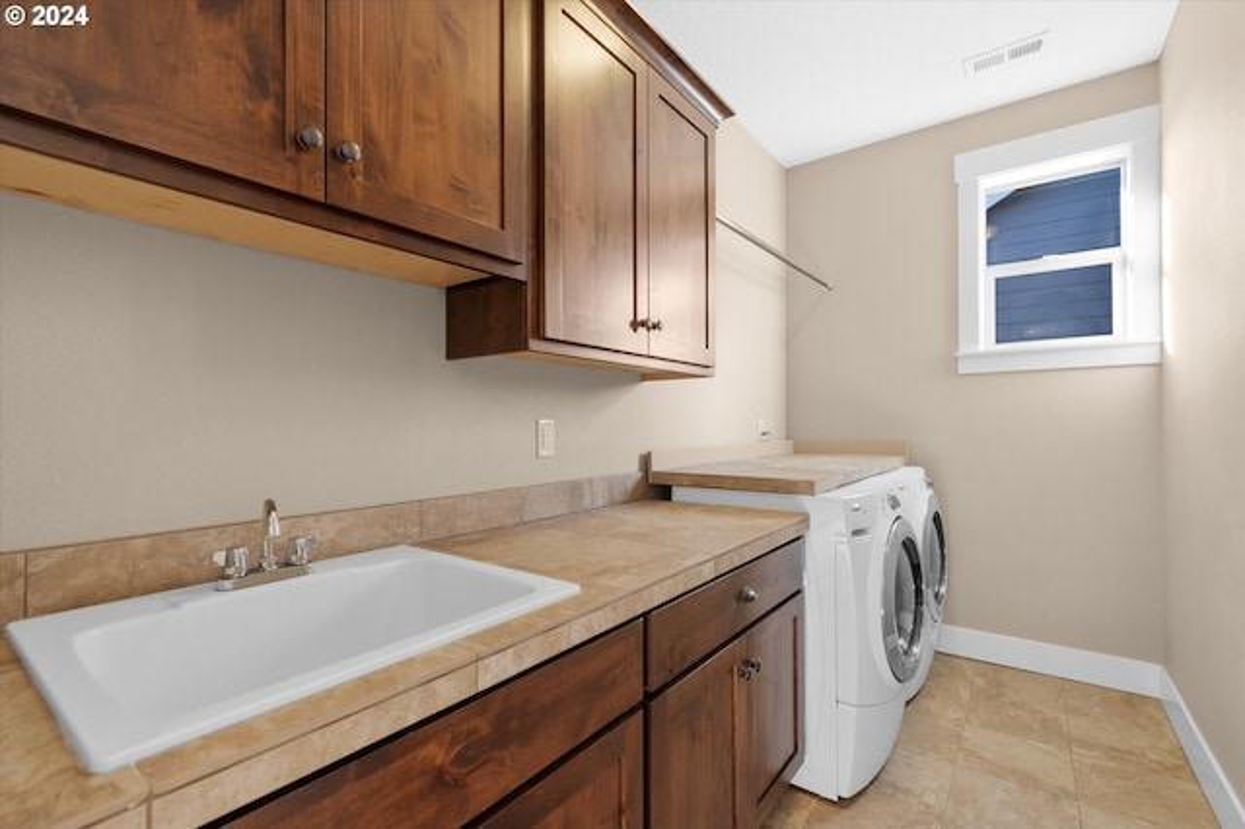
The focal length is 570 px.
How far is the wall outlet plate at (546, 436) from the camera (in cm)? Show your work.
Edge pixels: (546, 418), (546, 458)
Actual size: about 12.2 cm
Apparent size = 458 - 418 = 40 px
Distance from the camera = focal length * actual size / apparent size = 570 * 12.2 / 40 = 173.8 cm
